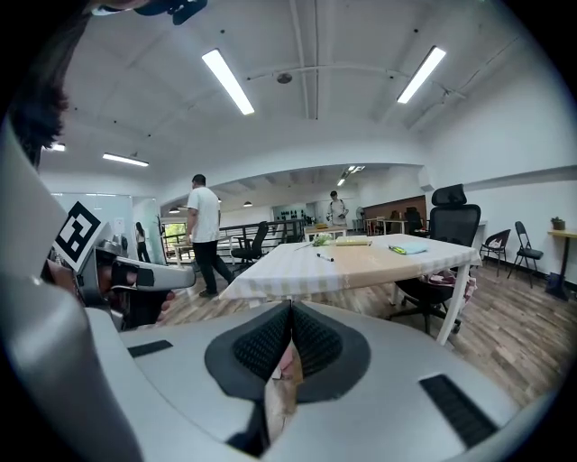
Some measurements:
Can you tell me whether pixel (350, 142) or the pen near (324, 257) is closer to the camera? the pen near (324, 257)
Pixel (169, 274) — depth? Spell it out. twelve centimetres
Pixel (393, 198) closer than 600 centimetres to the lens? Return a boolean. true
